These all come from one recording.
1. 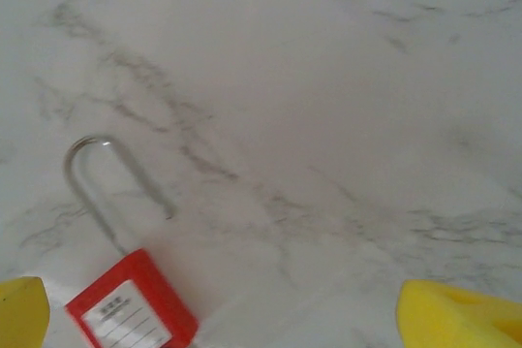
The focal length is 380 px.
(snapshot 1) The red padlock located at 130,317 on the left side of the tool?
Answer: yes
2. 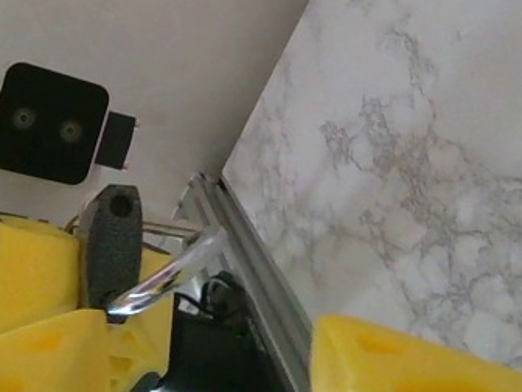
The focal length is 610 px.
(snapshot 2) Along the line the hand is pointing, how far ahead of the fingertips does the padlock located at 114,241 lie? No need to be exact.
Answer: approximately 0.04 m
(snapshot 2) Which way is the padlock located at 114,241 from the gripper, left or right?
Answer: left
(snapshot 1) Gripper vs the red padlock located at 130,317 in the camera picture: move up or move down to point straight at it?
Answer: down
